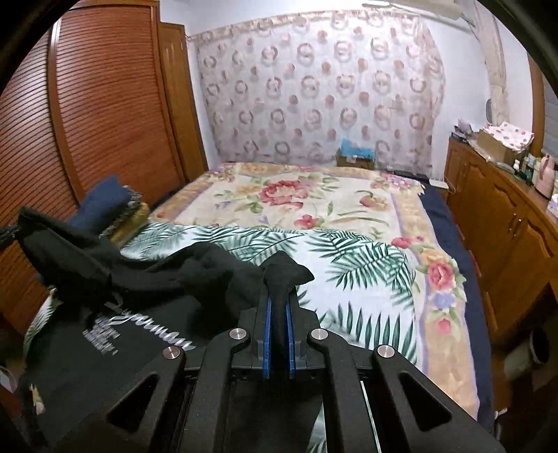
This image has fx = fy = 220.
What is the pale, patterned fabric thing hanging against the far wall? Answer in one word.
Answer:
Curtain
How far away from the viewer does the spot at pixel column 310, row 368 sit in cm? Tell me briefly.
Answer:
Roughly 6.2 cm.
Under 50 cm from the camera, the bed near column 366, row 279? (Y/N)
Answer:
Y
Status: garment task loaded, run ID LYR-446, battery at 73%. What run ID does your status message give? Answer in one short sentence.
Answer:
The run ID is LYR-446.
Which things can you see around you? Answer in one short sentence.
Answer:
I can see a bed with floral and leaf-print bedding, a black garment, a patterned curtain, a wooden cabinet and some small items on top of it.
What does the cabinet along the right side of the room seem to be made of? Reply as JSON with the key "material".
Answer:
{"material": "wood"}
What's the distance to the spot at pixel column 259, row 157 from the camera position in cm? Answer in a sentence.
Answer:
The depth is 201.4 cm.
